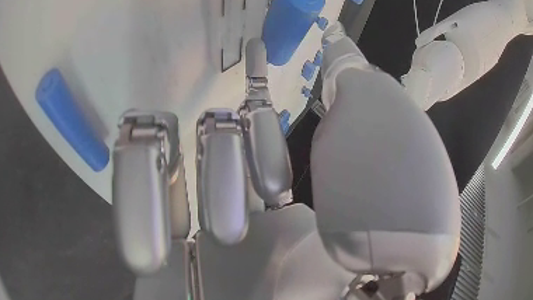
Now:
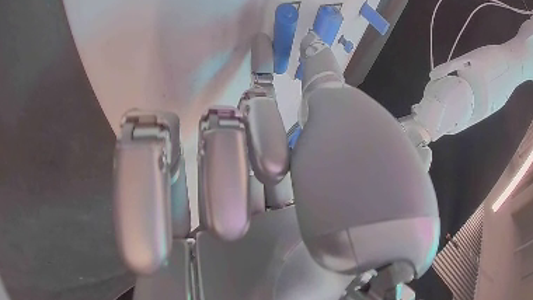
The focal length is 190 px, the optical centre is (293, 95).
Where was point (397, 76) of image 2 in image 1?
[383, 46]
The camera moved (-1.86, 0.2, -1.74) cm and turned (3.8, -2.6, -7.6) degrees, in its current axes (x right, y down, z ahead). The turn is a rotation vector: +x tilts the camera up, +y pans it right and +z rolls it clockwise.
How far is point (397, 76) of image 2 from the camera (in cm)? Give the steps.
In image 1: (383, 46)
Lens distortion: too large to triangulate
Depth ≈ 71.6 cm
